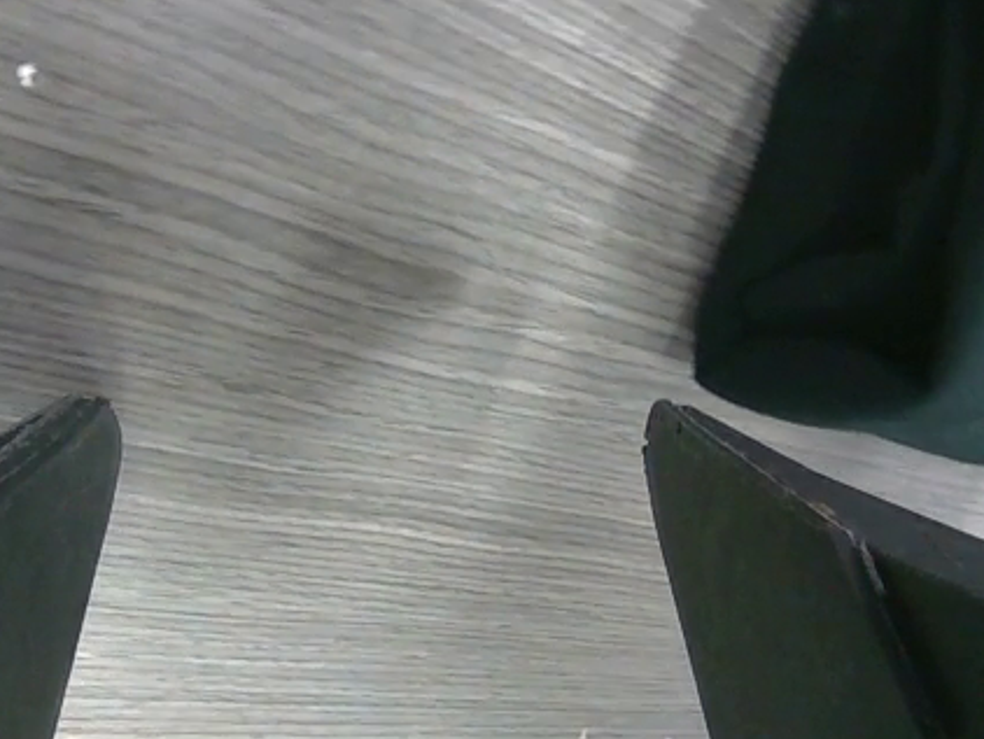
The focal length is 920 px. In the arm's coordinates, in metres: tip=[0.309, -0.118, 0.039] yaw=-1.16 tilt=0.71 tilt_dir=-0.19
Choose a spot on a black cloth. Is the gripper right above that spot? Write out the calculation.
Black cloth: at (929, 276)
Going straight down, the gripper lands at: (323, 372)
Offset right in the image ≈ 0.099 m
Offset up in the image ≈ 0.019 m
Image right, in the arm's axes = (cos(yaw), sin(yaw)) = (cos(-1.16), sin(-1.16)) = (0.399, -0.917)
Image up, in the arm's axes = (-sin(yaw), cos(yaw)) = (0.917, 0.399)
Move = offset right · image right + offset up · image up = 0.099 · (0.399, -0.917) + 0.019 · (0.917, 0.399) = (0.057, -0.083) m
Target = tip + move = (0.309, -0.118) + (0.057, -0.083) = (0.366, -0.201) m
Length of the move = √(0.057² + (-0.083)²) = 0.101 m
Lined up (within 0.02 m)? 0.101 ≥ 0.02, so no
